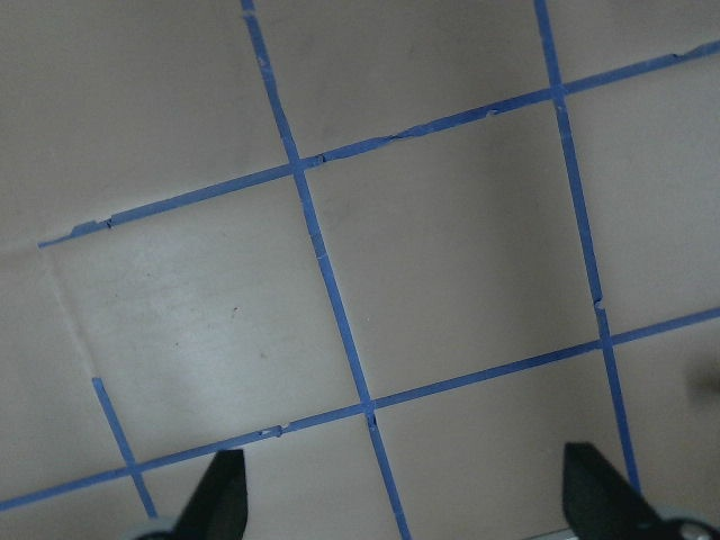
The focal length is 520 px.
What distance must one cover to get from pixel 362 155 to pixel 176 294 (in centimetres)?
21.8

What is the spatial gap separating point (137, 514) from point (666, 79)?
658 mm

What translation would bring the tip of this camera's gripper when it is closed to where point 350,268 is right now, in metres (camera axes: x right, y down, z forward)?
(-0.023, -0.059, 0.329)

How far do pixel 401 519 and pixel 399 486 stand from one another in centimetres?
3.8

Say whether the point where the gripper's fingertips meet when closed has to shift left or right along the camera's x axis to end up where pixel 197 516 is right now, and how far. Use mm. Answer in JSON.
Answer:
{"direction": "left", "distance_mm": 47}

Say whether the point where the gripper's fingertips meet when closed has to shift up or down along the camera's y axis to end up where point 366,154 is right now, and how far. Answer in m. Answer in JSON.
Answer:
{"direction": "up", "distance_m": 0.161}

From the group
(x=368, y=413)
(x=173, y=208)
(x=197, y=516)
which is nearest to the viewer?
(x=197, y=516)

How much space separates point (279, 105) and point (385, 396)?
0.955 ft

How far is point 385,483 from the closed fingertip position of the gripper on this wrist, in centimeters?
40.7

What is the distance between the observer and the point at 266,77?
17.90 inches

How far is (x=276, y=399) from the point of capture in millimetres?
516

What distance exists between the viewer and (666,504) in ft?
1.767

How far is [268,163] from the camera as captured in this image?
0.470 m

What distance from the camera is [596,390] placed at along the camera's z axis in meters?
0.513

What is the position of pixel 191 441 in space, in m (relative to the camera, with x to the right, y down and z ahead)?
(-0.171, 0.172, 0.525)

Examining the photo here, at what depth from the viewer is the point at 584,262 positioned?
0.488 meters

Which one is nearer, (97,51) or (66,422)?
(97,51)

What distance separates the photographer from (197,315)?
49.8cm

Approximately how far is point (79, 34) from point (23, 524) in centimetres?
49.4

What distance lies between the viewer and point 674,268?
488 mm

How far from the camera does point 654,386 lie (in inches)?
20.16

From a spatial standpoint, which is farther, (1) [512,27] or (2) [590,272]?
(2) [590,272]

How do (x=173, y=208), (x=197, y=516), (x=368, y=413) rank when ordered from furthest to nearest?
(x=368, y=413) > (x=173, y=208) > (x=197, y=516)

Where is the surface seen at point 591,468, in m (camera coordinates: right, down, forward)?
(0.056, 0.049, 0.128)

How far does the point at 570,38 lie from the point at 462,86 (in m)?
0.099

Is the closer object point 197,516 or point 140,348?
point 197,516

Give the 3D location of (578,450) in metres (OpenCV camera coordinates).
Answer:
(0.058, 0.048, 0.139)
